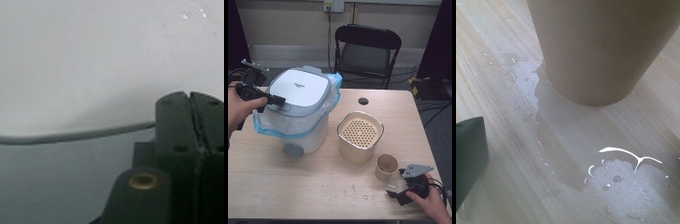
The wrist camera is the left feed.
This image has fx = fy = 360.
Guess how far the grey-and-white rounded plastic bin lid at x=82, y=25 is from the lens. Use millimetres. About 125 mm.
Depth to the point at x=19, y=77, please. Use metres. Roughly 0.116 m from the viewpoint.
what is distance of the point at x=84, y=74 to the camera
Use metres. Roughly 0.118 m from the viewpoint.
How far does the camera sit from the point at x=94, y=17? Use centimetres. Maybe 12.7 cm.
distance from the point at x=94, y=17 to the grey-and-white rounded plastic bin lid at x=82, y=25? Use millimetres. About 5 mm apart.
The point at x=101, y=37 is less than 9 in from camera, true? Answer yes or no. Yes.
